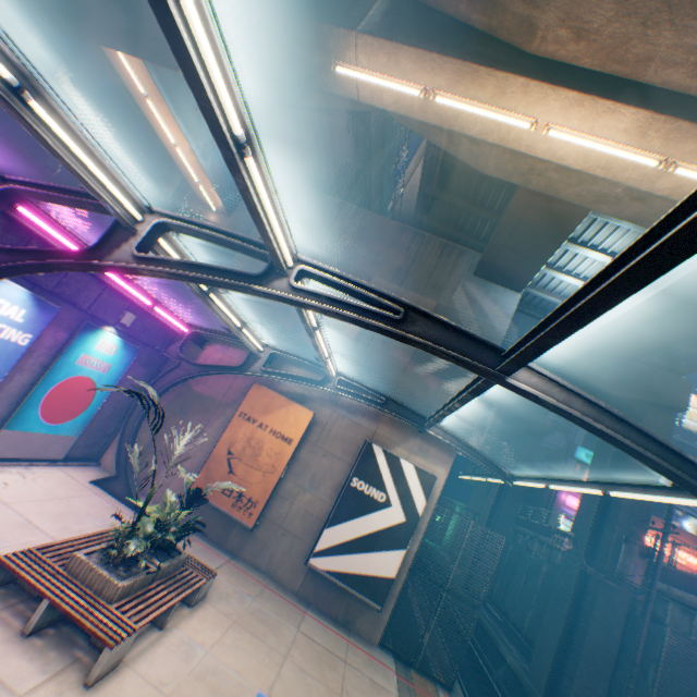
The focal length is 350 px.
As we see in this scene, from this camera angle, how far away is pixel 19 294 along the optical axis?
27.6 ft

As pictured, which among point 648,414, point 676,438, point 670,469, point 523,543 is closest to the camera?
point 670,469

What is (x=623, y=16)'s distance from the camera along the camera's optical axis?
18.9ft

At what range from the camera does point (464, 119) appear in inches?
309

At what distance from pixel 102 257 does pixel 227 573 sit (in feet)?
31.7

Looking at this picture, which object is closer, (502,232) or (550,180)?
(550,180)

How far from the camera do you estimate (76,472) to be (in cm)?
1191

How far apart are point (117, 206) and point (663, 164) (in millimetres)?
9998

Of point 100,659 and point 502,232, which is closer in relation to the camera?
point 100,659

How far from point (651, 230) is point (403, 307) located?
3.22 meters

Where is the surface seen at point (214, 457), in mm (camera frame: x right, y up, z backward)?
(-4815, -3918, -12477)

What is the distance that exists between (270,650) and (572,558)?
49.5 ft

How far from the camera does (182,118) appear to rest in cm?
1569

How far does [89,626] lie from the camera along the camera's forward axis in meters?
5.49

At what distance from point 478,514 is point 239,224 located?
1492 inches

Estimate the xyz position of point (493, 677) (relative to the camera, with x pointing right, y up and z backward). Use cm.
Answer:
(720, -1631, -1725)

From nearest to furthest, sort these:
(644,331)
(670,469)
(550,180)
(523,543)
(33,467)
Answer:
(670,469) → (550,180) → (33,467) → (644,331) → (523,543)

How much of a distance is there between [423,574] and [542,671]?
9044 millimetres

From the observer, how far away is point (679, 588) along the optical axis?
14250 millimetres

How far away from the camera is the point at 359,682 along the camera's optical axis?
887 cm

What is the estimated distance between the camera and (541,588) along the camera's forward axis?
875 inches

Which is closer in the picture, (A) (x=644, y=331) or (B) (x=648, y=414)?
(A) (x=644, y=331)

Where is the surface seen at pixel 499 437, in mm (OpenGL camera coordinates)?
(13681, -8051, -31609)
